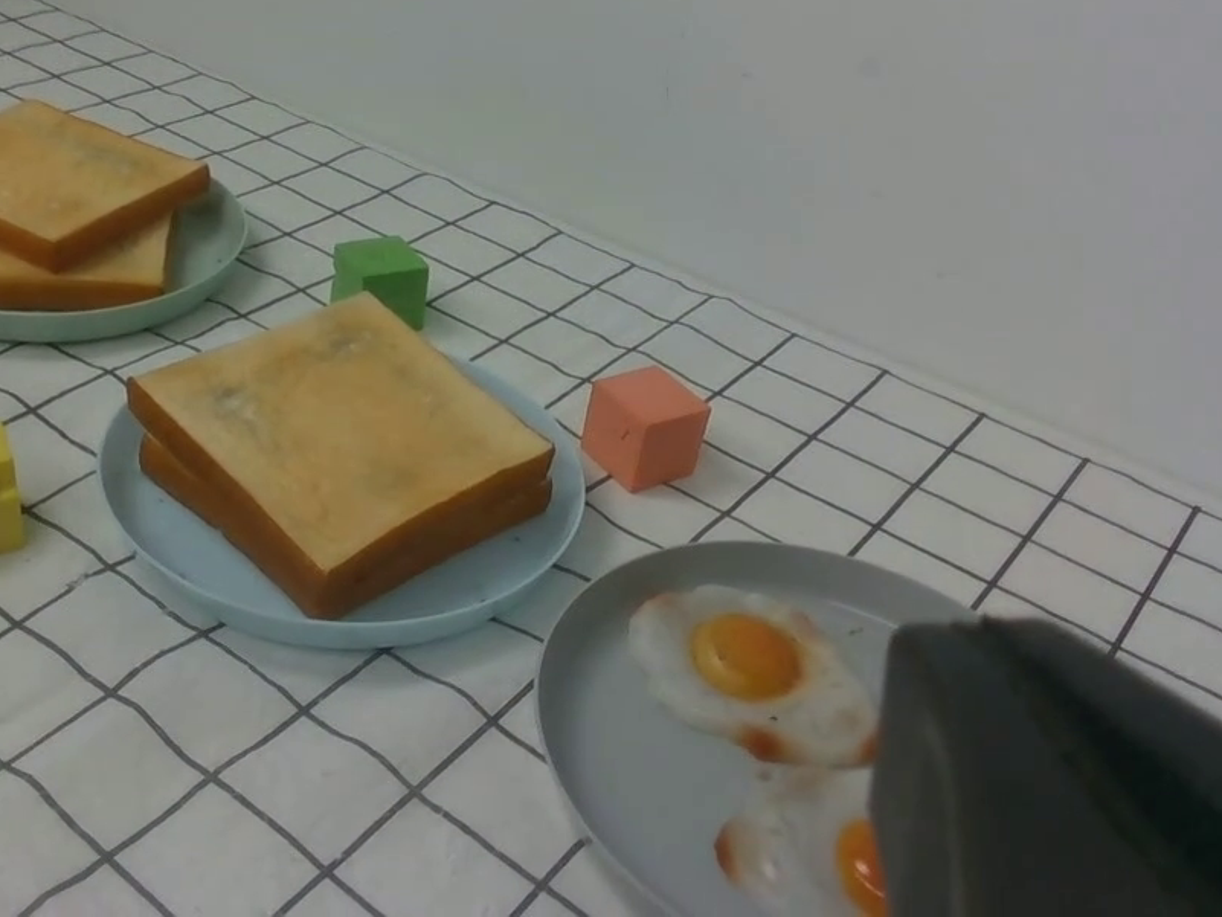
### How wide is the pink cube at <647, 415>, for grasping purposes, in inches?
1.9 inches

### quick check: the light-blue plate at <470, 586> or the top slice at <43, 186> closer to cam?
The light-blue plate

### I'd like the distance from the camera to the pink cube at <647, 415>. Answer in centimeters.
55.4 centimeters

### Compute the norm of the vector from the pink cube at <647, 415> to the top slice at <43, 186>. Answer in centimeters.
31.5 centimeters

